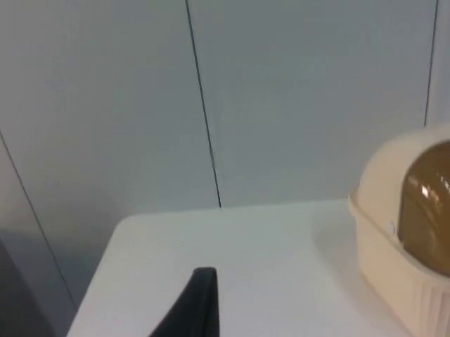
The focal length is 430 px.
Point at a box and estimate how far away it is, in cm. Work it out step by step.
Location: (394, 239)
Opposite edges: (399, 136), (399, 318)
Size in pixels = 318 - 136 = 182 px
Actual size: about 24.6 cm
Distance from the camera = focal length * actual size / size in pixels = 430 * 24.6 / 182 = 58.1 cm
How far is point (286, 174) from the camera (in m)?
0.858
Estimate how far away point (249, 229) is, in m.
0.825
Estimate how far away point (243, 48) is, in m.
0.727
